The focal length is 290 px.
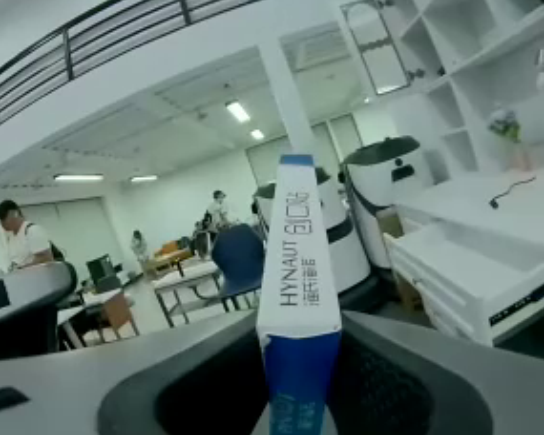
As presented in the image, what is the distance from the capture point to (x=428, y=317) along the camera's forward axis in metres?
1.535

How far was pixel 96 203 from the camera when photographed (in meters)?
6.441

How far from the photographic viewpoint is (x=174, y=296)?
124.54 inches

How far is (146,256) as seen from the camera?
6.361 metres

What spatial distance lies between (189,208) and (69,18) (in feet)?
13.653

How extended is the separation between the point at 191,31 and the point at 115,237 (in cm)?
553.6

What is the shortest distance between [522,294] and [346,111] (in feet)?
18.838

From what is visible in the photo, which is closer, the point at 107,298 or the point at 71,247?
the point at 107,298

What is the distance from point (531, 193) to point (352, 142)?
5298 millimetres

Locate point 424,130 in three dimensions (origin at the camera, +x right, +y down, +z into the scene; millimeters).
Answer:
(1134, -624, 1887)

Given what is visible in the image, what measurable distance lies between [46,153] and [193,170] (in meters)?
2.935

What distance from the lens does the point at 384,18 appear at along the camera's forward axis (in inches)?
48.94

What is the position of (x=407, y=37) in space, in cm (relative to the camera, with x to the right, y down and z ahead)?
(71.4, -94.3, 123.2)

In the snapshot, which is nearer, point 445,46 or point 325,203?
point 445,46

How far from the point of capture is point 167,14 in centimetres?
254.8

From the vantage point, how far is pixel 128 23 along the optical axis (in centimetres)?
257.6

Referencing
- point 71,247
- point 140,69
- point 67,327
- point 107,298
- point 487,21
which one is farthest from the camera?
point 71,247

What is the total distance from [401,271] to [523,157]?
0.697 meters

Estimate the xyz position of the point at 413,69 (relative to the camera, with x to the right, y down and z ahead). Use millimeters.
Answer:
(743, -767, 1274)

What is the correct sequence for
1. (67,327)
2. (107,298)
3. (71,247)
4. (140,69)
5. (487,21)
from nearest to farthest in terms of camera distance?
(487,21), (67,327), (140,69), (107,298), (71,247)

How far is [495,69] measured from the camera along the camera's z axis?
95.7 centimetres

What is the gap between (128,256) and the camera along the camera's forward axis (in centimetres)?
644.6

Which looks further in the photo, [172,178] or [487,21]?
[172,178]
